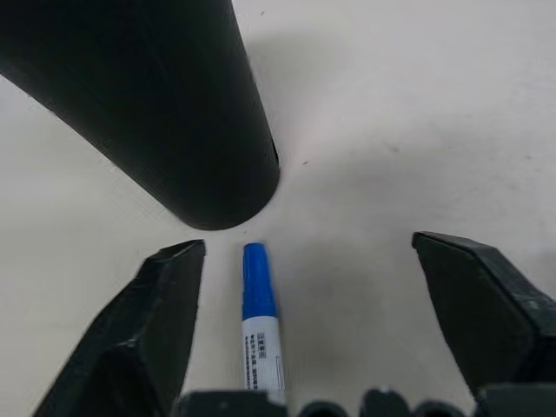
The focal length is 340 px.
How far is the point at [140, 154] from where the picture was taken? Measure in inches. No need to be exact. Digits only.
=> 4
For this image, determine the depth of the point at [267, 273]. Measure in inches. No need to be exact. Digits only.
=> 6
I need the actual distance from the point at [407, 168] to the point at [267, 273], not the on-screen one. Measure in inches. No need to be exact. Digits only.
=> 3
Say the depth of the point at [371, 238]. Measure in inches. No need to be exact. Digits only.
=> 6
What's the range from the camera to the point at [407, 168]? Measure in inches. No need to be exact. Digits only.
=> 6
